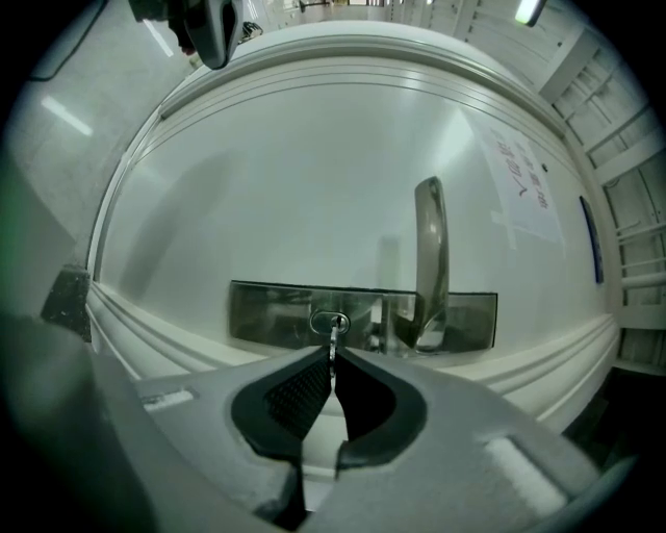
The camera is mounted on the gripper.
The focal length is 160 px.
(1) am i right that the spot at column 300, row 334 is further from camera than the spot at column 274, row 173
Solution: no
(2) Give me the range from the camera to the spot at column 353, row 327. Report lengths in centimetres. Round it.
Solution: 15 cm
(3) depth of the lever handle near column 430, row 256
Report lengths in centimetres. Round it.
Solution: 10 cm
(4) Tell me how far into the scene the steel lock plate near column 270, row 311 sits, measured from the camera. Report lengths in centimetres. Round it.
Solution: 16 cm
(5) Tell me the distance from the camera to the spot at column 319, row 195. Report lengths in centimetres. Round it.
Solution: 18 cm
(6) How far does the camera sit from the spot at column 338, row 259? Report lengths in centimetres. Round it.
Solution: 17 cm
(7) Please tell me the depth of the spot at column 350, row 308 as seen from the camera. Report lengths in centimetres. Round it.
Solution: 15 cm
